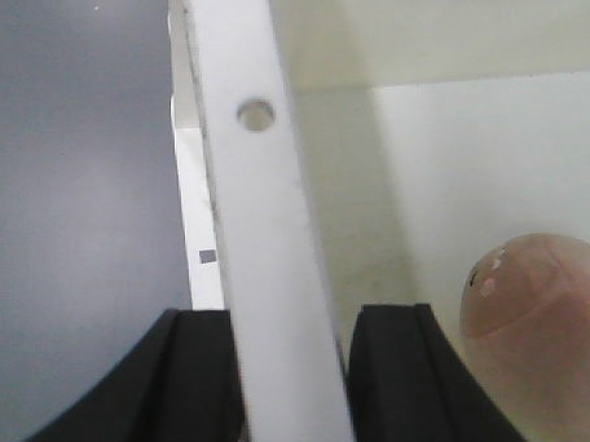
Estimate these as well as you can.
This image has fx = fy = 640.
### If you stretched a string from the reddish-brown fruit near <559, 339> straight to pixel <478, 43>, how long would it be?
About 162 millimeters.

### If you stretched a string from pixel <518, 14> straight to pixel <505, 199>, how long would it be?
About 96 millimeters.

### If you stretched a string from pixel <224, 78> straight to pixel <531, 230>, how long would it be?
About 277 millimeters.

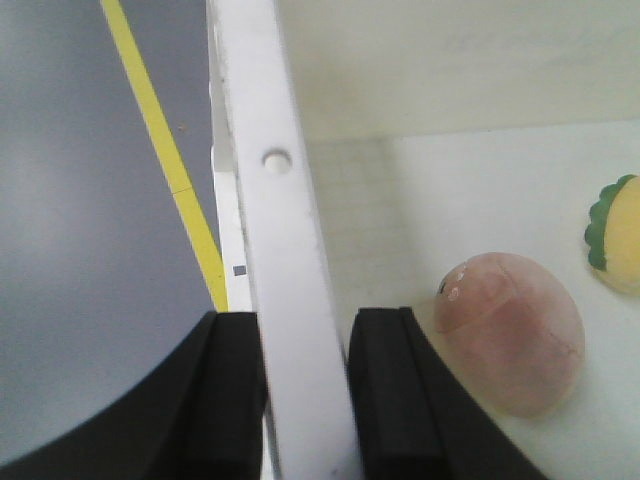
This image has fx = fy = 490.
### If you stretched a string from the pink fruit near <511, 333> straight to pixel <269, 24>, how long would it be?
About 212 millimeters.

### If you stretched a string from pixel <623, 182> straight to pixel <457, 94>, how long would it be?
About 132 millimeters.

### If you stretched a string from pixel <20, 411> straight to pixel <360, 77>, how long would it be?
About 1083 millimeters.

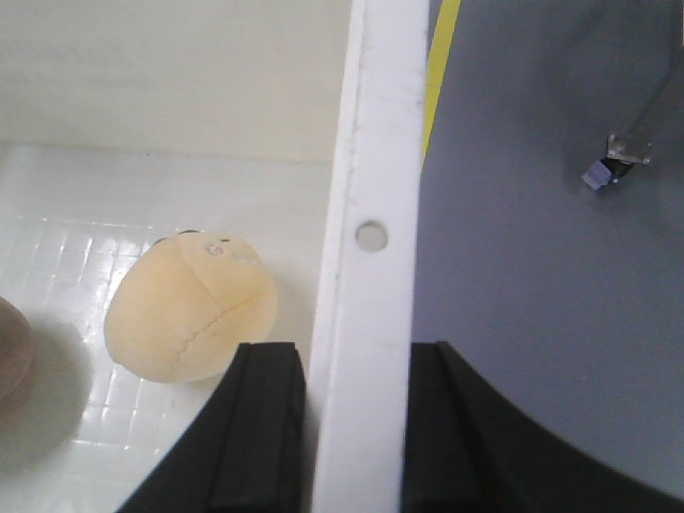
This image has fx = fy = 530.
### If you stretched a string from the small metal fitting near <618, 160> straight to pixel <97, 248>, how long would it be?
About 1291 millimeters.

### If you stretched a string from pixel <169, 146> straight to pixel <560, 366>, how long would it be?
About 970 millimeters.

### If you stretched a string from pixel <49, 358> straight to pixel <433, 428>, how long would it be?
About 314 millimeters.

